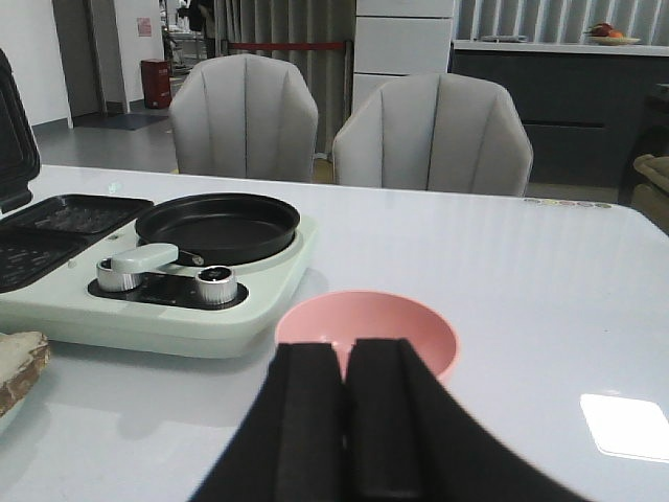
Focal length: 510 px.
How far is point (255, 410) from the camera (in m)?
0.09
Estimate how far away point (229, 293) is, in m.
0.41
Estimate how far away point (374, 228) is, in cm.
73.2
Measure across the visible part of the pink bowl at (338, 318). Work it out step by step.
True size ≈ 13.1 cm
Edge pixels: (277, 325), (458, 340)
Apparent size = √((458 - 277)² + (340 - 325)²) = 182 px
